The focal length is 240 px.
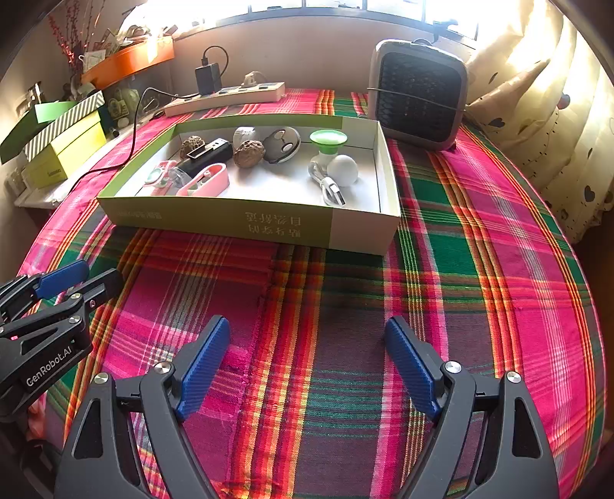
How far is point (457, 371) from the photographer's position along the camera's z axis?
6.4 cm

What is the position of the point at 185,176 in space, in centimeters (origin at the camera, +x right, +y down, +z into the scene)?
(-10.5, -7.1, 18.0)

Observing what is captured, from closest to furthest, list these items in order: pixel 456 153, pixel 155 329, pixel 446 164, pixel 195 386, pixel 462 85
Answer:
pixel 195 386 → pixel 155 329 → pixel 462 85 → pixel 446 164 → pixel 456 153

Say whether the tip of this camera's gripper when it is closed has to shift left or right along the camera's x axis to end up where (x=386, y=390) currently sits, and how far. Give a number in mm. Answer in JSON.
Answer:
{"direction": "right", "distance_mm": 39}

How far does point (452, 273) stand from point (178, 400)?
16.4 cm

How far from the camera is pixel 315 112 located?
1.033ft

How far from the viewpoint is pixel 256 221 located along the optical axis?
0.137 m

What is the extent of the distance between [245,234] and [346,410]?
0.391ft

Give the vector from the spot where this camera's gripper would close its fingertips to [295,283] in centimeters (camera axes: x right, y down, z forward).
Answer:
(-0.7, -2.2, 0.7)

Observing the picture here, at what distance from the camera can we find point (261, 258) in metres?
0.146

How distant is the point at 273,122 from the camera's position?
21.5 cm

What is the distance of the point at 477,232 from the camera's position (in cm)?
16.0

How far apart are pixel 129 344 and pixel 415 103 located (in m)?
0.337

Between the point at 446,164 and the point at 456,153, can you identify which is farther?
the point at 456,153

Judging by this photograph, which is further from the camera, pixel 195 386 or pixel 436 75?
pixel 436 75

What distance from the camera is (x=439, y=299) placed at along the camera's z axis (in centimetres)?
12.7

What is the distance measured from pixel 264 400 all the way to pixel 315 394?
2.4 centimetres

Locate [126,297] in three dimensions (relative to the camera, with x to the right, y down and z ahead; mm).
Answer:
(-124, 28, 127)

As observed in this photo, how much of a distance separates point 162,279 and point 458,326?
19.0 centimetres

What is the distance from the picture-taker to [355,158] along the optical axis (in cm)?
21.5

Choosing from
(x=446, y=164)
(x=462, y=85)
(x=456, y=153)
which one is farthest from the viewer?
(x=456, y=153)

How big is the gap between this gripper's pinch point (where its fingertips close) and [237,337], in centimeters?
3.9

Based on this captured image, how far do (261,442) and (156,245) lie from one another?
0.150 metres

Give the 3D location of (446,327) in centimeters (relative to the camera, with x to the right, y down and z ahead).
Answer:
(8.2, 4.1, 11.5)

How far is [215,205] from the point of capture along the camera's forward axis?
131 millimetres

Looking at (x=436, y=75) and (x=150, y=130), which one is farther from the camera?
(x=150, y=130)

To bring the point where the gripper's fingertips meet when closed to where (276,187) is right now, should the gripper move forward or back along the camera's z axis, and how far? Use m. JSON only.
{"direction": "forward", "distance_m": 0.058}
